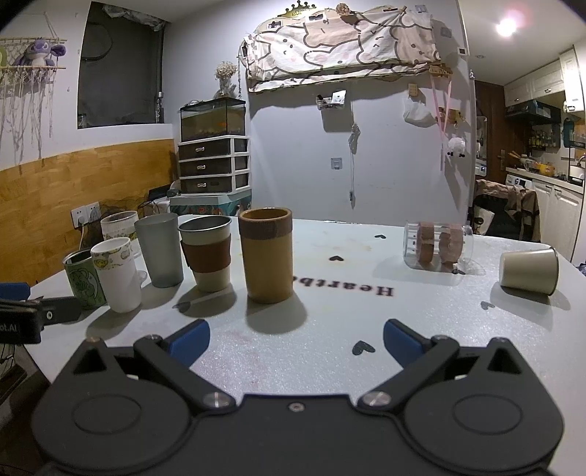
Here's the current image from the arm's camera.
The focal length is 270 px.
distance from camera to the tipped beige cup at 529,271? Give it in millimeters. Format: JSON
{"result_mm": 321}
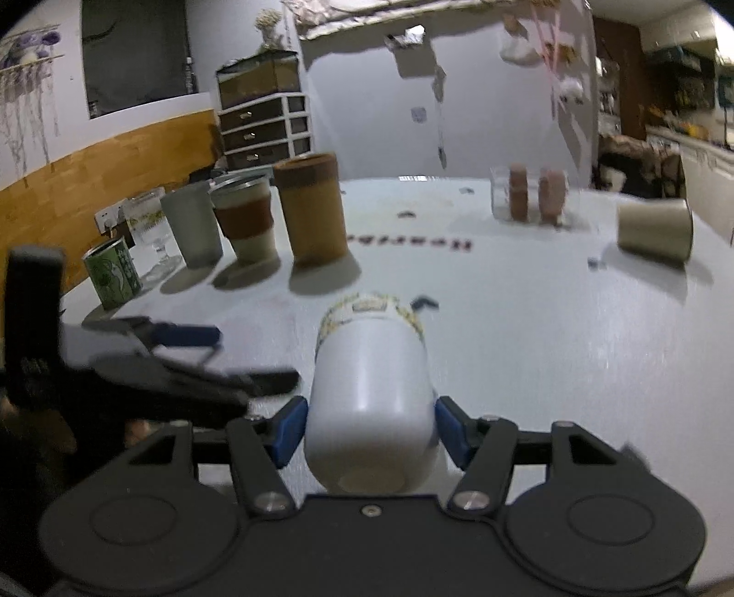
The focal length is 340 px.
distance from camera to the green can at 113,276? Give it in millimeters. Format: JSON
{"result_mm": 362}
